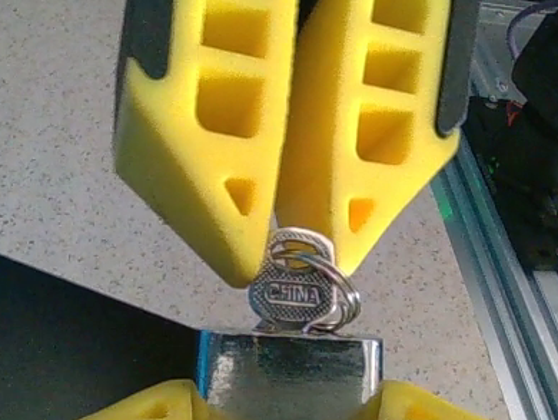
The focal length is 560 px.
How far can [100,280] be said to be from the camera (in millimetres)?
361

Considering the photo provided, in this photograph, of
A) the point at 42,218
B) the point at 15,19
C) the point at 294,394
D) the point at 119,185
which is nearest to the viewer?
the point at 294,394

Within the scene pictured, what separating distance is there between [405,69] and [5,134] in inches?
15.65

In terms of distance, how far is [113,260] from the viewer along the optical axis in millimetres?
372

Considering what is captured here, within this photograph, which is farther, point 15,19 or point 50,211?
point 15,19

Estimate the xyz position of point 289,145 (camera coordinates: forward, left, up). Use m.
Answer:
(0.116, -0.002, 0.013)

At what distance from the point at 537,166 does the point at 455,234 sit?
87 millimetres

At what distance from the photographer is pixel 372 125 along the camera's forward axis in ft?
0.331

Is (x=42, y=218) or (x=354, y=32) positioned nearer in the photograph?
(x=354, y=32)

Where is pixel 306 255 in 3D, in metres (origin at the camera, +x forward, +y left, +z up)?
(0.089, -0.004, -0.007)

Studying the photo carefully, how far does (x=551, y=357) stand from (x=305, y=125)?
1.167 ft

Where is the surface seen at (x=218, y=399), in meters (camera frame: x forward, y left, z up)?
(0.081, 0.009, -0.028)

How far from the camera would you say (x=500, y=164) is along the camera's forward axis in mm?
478

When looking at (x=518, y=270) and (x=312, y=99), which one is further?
(x=518, y=270)

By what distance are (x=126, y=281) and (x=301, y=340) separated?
0.988 ft

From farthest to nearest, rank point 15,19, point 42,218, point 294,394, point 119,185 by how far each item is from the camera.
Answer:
1. point 15,19
2. point 119,185
3. point 42,218
4. point 294,394

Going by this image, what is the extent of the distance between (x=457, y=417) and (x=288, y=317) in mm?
28

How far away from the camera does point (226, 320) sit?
360 millimetres

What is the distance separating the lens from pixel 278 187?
0.393ft

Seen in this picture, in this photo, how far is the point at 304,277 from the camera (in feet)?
0.293

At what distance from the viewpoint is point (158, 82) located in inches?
3.26

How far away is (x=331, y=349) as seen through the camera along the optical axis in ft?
0.269

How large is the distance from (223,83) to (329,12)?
29 mm
